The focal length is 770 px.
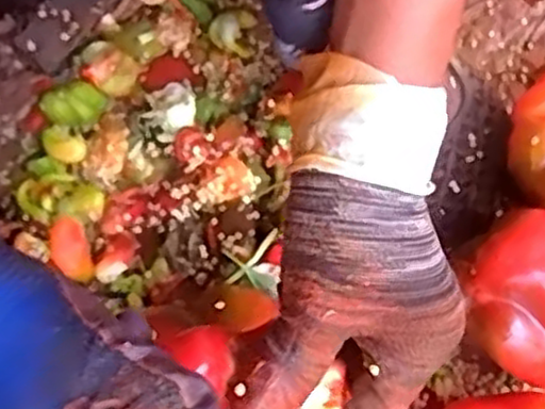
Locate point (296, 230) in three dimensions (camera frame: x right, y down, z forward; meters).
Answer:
(0.009, 0.009, 0.270)

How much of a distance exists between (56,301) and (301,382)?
0.285 ft

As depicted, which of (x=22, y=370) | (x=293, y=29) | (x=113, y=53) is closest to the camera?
(x=22, y=370)

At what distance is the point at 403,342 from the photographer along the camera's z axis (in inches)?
10.81

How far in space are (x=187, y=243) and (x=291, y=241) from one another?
22.6 centimetres

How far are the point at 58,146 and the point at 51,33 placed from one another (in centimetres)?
8.1

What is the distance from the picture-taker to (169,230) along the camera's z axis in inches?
19.50

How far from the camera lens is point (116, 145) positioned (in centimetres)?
52.4

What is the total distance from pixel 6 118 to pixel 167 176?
0.122 meters

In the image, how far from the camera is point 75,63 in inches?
22.33

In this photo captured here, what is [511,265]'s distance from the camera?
1.162ft

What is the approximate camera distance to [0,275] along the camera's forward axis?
0.279m

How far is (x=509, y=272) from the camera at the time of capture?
0.356 meters

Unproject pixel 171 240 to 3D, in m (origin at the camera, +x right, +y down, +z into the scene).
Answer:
(-0.058, 0.023, 0.491)

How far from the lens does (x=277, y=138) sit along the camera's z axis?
0.500 metres

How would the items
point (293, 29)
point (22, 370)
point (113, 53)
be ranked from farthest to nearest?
point (113, 53), point (293, 29), point (22, 370)

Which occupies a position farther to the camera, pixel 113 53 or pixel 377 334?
pixel 113 53

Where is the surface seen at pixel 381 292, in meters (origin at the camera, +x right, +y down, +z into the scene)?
(0.038, 0.031, 0.265)

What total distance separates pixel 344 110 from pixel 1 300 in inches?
5.08

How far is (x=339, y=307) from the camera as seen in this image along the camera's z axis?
260 millimetres

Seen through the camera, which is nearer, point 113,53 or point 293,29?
point 293,29

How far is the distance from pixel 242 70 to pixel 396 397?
31.0cm
